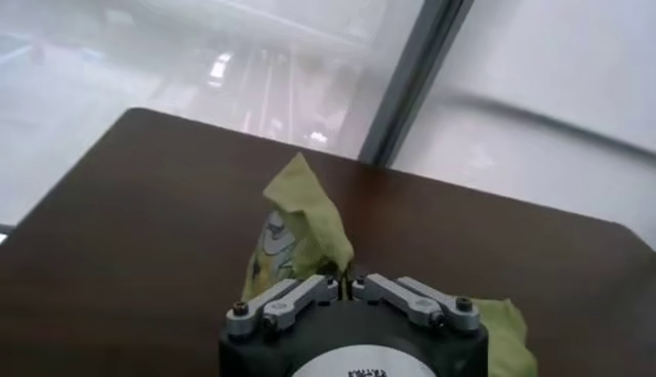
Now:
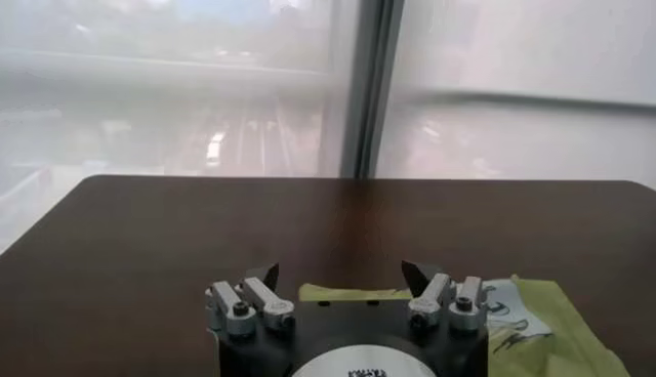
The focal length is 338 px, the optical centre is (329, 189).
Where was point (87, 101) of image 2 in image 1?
out of view
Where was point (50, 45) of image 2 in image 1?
out of view
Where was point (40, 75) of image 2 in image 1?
out of view
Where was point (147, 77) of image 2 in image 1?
out of view
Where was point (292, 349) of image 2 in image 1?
on the gripper
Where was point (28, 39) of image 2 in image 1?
out of view
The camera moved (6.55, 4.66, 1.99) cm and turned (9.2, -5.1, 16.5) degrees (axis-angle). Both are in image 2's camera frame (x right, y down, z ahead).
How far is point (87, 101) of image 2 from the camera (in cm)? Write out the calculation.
Match in image 1: out of view, so can't triangulate
Estimated depth ≈ 64.7 cm
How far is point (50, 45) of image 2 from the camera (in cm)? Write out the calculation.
Match in image 1: out of view, so can't triangulate
Estimated depth ≈ 59.7 cm
